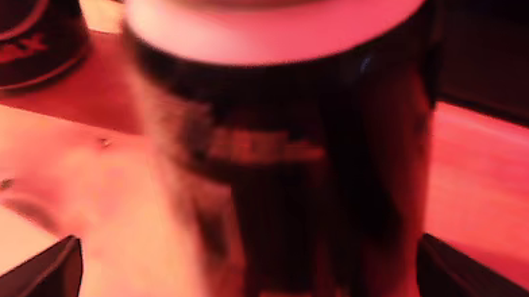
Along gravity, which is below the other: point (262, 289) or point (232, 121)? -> point (262, 289)
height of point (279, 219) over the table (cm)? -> around 6.8 cm
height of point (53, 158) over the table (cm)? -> around 0.0 cm
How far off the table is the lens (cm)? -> around 15.8 cm
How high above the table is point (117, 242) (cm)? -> around 0.0 cm
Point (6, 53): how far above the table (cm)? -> around 2.4 cm
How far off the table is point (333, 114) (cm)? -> around 9.0 cm
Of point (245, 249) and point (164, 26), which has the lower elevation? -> point (245, 249)
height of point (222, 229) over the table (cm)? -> around 6.2 cm
